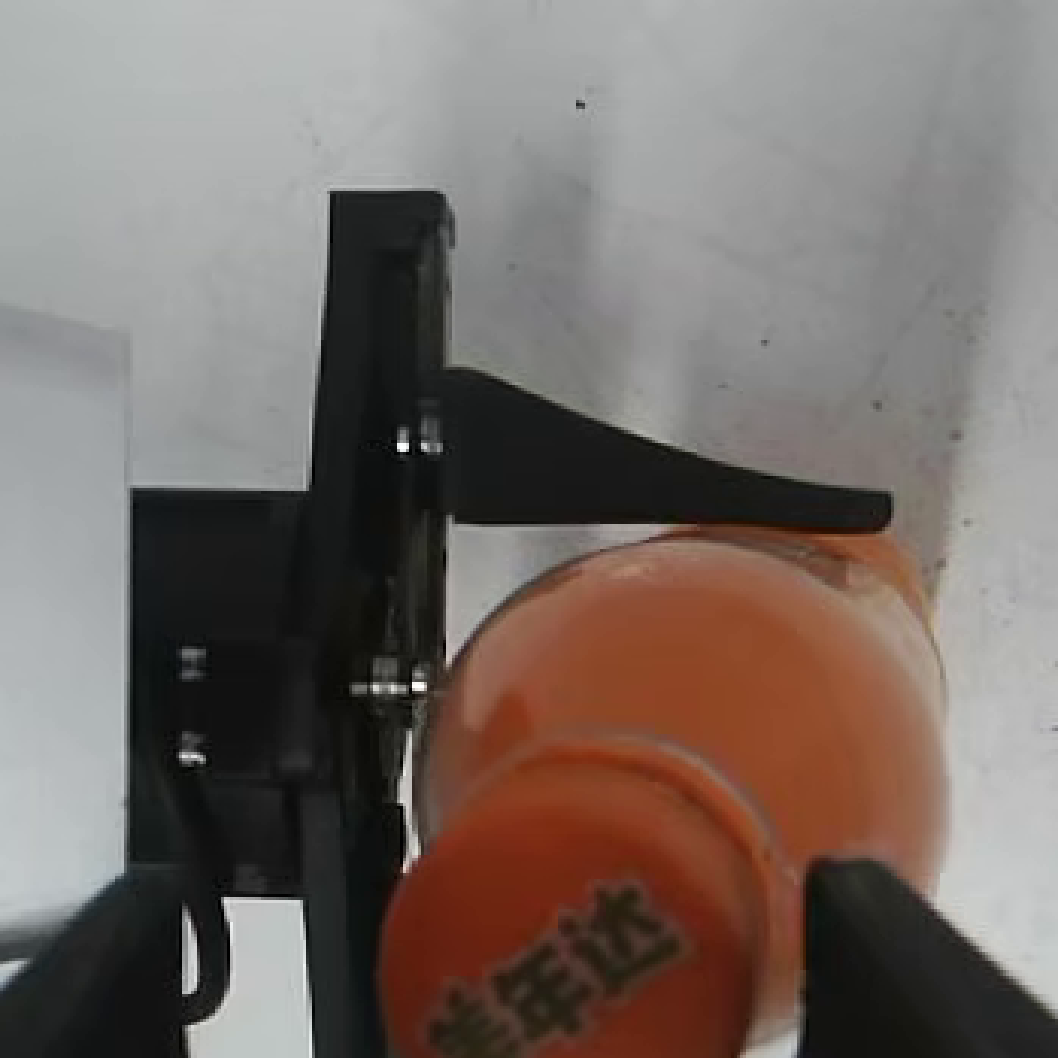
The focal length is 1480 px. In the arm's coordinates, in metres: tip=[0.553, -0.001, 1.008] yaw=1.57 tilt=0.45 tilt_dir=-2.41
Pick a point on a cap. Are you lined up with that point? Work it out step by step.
Cap: at (574, 932)
Spot straight below the gripper: (496, 984)
Offset right in the picture ≈ 0.008 m
Offset up in the picture ≈ 0.007 m
Picture right, in the arm's axes = (cos(yaw), sin(yaw)) = (cos(1.57), sin(1.57)) = (0.001, 1.000)
Picture up, in the arm's axes = (-sin(yaw), cos(yaw)) = (-1.000, 0.001)
Move = offset right × picture right + offset up × picture up = 0.008 × (0.001, 1.000) + 0.007 × (-1.000, 0.001) = (-0.007, 0.008) m
New position = tip + move = (0.553, -0.001) + (-0.007, 0.008) = (0.546, 0.007) m
Length of the move = √((-0.007)² + 0.008²) = 0.011 m
Lined up (within 0.02 m)? 0.011 < 0.02, so yes
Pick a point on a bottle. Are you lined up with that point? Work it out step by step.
Bottle: at (695, 713)
Spot straight below the gripper: (496, 984)
Offset right in the picture ≈ 0.010 m
Offset up in the picture ≈ 0.019 m
Picture right, in the arm's axes = (cos(yaw), sin(yaw)) = (cos(1.57), sin(1.57)) = (0.001, 1.000)
Picture up, in the arm's axes = (-sin(yaw), cos(yaw)) = (-1.000, 0.001)
Move = offset right × picture right + offset up × picture up = 0.010 × (0.001, 1.000) + 0.019 × (-1.000, 0.001) = (-0.019, 0.010) m
New position = tip + move = (0.553, -0.001) + (-0.019, 0.010) = (0.534, 0.009) m
Length of the move = √((-0.019)² + 0.010²) = 0.021 m
Lined up (within 0.02 m)? 0.021 ≥ 0.02, so no
